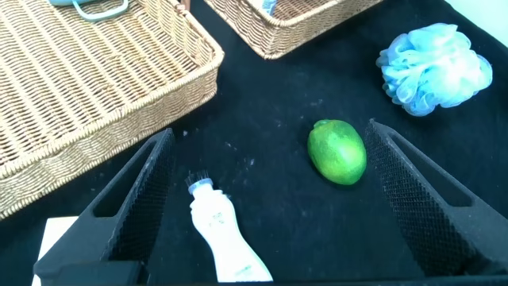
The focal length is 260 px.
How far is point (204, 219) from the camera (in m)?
0.25
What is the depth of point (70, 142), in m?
0.22
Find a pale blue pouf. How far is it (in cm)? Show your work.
Location: (436, 67)
Edge pixels: (422, 28), (447, 107)
Size in pixels = √((447 - 422)² + (107 - 28)²) = 83 px
Actual size ≈ 12.1 cm
Depth = focal length × actual size / size in pixels = 260 × 12.1 / 83 = 37.9 cm
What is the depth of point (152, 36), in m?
0.37
